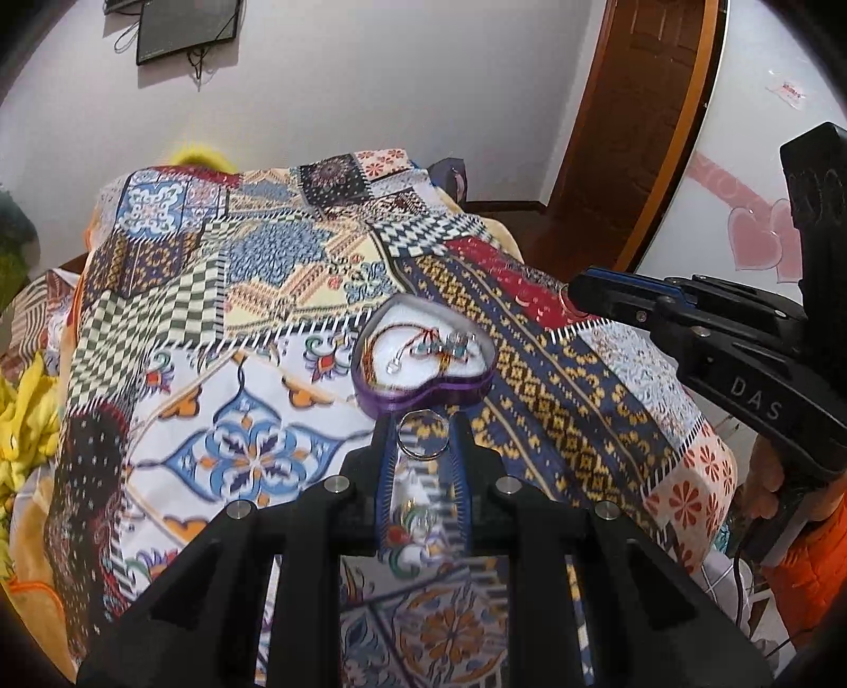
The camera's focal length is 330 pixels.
how wide would u say the purple heart-shaped box is Answer: 10 centimeters
Which one's nearer, the patchwork bedspread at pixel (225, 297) or the purple heart-shaped box? Answer: The purple heart-shaped box
How far off is the purple heart-shaped box at pixel (454, 390) from the patchwork bedspread at pixel (225, 297)? Answer: 22 centimeters
